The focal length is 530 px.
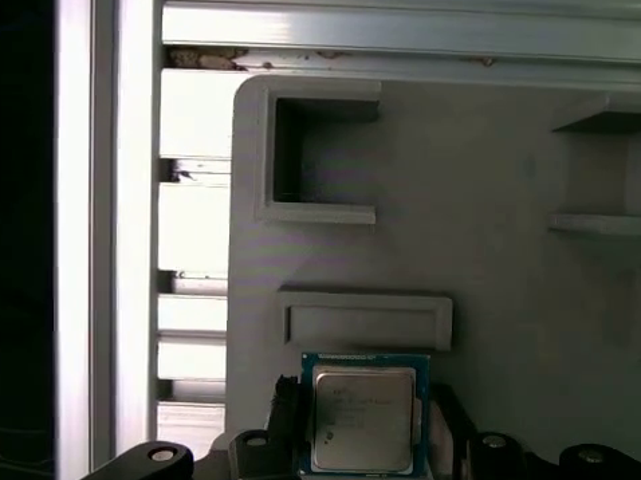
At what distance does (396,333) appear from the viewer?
175 millimetres

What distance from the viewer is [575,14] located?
0.181 meters

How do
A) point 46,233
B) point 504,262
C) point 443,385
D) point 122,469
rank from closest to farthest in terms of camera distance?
point 122,469 < point 443,385 < point 504,262 < point 46,233

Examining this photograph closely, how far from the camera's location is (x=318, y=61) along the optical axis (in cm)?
18.8

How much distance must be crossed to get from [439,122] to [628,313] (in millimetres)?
94

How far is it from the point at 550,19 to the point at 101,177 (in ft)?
0.553

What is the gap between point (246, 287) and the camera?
0.185 meters

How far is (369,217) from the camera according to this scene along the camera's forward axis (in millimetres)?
145

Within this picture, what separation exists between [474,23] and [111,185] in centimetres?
14.1

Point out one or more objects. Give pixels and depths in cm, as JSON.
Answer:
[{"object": "grey tray", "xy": [506, 291], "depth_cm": 18.1}, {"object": "cpu", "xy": [365, 417], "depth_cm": 15.4}]

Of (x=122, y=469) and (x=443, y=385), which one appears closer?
(x=122, y=469)

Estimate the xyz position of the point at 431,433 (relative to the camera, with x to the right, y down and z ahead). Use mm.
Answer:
(31, 55, 149)

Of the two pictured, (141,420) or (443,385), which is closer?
(443,385)

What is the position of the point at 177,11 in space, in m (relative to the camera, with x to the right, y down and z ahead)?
(-0.050, -0.080, 0.187)

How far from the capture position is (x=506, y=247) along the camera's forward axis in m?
0.180

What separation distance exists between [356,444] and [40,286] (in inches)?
42.04

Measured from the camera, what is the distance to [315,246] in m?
0.183

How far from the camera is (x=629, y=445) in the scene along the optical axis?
184 mm
